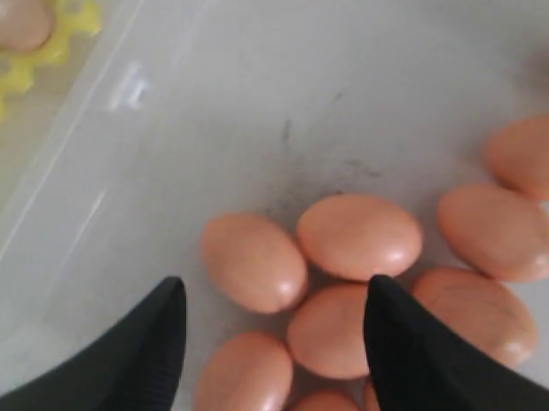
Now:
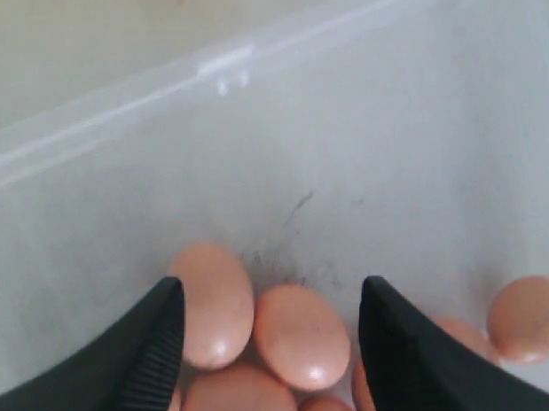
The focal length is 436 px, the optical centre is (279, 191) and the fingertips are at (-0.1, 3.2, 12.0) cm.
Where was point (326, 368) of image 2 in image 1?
[401, 251]
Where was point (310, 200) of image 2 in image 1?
[292, 126]
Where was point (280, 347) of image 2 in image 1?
[340, 259]
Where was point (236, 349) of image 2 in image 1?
[297, 282]
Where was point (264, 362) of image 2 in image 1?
[335, 277]
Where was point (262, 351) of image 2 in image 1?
[326, 270]
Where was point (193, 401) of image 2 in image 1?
[295, 339]
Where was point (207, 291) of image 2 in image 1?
[239, 254]
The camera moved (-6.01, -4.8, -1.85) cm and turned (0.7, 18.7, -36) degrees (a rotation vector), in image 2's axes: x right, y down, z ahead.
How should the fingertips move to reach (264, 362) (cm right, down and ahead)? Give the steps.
Same point in image 1: (335, 277)
Lens distortion: small
Without the rotation = (335, 277) rotated by (-0.7, -18.7, 36) degrees = (135, 257)
Parallax in x = 135 - 264 = -129 px
Pixels from centre = 135 - 279 = -144 px
Depth = (focal length · move right - pixels from centre · move ahead) / parallax = (436 · (-6.01) - (-144) · (-1.85)) / (-129) = (-2620.36 - 266.4) / (-129) = -2886.76 / (-129) = 22.4 cm
Right of the camera = (x - centre x) · depth / focal length = (264 - 279) · 22.4 / 436 = -0.8 cm
Down from the camera = (y - centre y) · depth / focal length = (362 - 191) · 22.4 / 436 = 8.8 cm
From the fingertips = (right, down, depth) - fingertips = (-0.8, 8.8, 22.4) - (-0.1, 3.2, 12.0) = (-0.7, 5.6, 10.4) cm
Between the fingers? no
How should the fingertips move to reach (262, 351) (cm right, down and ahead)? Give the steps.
Same point in image 1: (326, 270)
Lens distortion: small
Without the rotation = (326, 270) rotated by (-0.7, -18.7, 36) degrees = (131, 246)
Parallax in x = 131 - 262 = -131 px
Pixels from centre = 131 - 279 = -148 px
Depth = (focal length · move right - pixels from centre · move ahead) / parallax = (436 · (-6.01) - (-148) · (-1.85)) / (-131) = (-2620.36 - 273.8) / (-131) = -2894.16 / (-131) = 22.1 cm
Right of the camera = (x - centre x) · depth / focal length = (262 - 279) · 22.1 / 436 = -0.9 cm
Down from the camera = (y - centre y) · depth / focal length = (351 - 191) · 22.1 / 436 = 8.1 cm
From the fingertips = (right, down, depth) - fingertips = (-0.9, 8.1, 22.1) - (-0.1, 3.2, 12.0) = (-0.8, 4.9, 10.1) cm
Between the fingers? no
